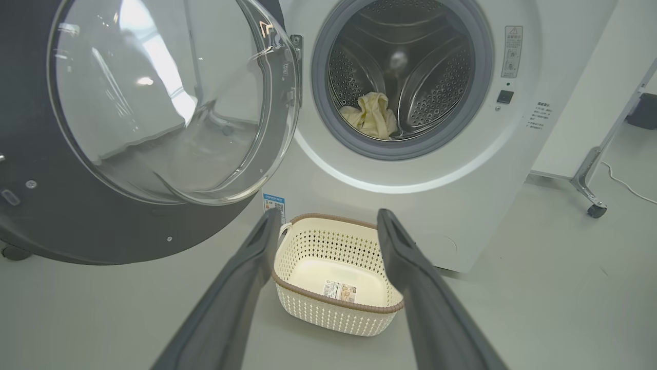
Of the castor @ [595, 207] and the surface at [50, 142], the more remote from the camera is the castor @ [595, 207].
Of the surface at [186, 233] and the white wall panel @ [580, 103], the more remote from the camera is the white wall panel @ [580, 103].
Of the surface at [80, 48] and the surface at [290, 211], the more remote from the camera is the surface at [290, 211].
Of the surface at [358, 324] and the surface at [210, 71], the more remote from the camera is the surface at [358, 324].
